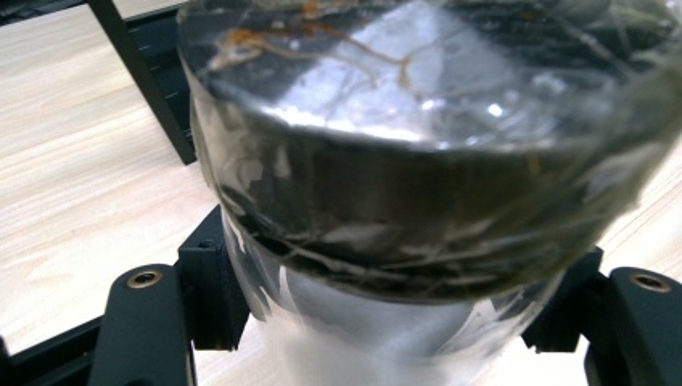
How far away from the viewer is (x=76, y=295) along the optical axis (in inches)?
8.39

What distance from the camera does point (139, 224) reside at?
0.783 ft

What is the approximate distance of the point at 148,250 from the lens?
8.94 inches

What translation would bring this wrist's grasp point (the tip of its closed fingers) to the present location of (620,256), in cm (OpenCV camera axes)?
(17.0, 3.3, 11.0)

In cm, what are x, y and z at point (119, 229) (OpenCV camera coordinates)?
(-15.1, 2.5, 23.7)

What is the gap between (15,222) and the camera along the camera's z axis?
24.6cm

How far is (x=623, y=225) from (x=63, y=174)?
41.2cm

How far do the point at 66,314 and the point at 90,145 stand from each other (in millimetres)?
144

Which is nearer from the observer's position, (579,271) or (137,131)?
(579,271)

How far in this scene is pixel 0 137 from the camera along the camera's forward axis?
0.296 meters

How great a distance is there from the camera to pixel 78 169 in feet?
0.890

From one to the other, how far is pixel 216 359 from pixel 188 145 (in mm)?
162

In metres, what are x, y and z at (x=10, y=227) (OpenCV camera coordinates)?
(-0.233, 0.024, 0.244)

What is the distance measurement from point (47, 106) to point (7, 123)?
0.033 m

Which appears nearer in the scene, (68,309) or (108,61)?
(68,309)

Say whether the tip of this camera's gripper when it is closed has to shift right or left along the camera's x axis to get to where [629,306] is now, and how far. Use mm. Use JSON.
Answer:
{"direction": "right", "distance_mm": 40}

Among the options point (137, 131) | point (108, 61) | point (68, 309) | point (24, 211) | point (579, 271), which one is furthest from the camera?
point (108, 61)

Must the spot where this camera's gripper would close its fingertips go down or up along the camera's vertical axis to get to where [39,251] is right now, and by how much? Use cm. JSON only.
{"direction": "down", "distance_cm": 3.2}

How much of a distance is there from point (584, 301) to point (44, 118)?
407 mm

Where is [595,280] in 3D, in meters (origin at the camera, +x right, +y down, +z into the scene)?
(0.053, 0.018, 0.072)

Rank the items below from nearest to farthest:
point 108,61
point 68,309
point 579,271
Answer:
1. point 579,271
2. point 68,309
3. point 108,61

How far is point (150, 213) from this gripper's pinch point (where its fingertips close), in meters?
0.194

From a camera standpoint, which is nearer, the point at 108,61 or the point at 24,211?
the point at 24,211

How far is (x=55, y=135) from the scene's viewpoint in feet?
0.970

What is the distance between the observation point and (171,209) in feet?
0.804

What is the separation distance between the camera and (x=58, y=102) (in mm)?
323

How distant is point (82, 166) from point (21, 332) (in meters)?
0.126
